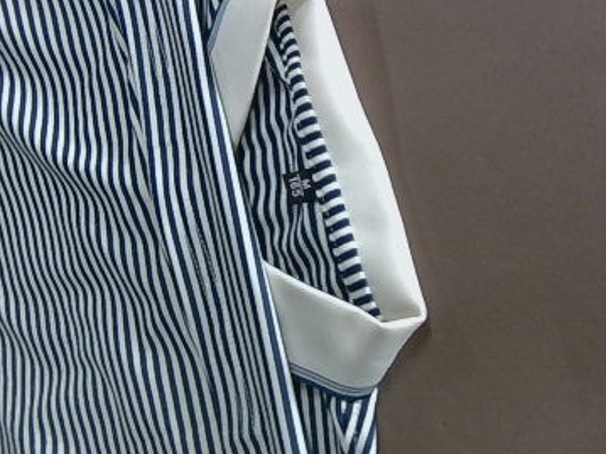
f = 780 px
How far does the camera sit from the spot at (476,259) (inches)? -> 12
Find the depth of the spot at (490,346). Give it in inches. -> 12
If I drew a straight line from the spot at (14,21) to the spot at (476,259), how long would it be (inches)? -> 11
Distance from the spot at (497,252) to the spot at (173,335) (inches)? -> 6
Which sits closer to the camera, the spot at (14,21) or the spot at (247,250), in this frame? -> spot at (247,250)
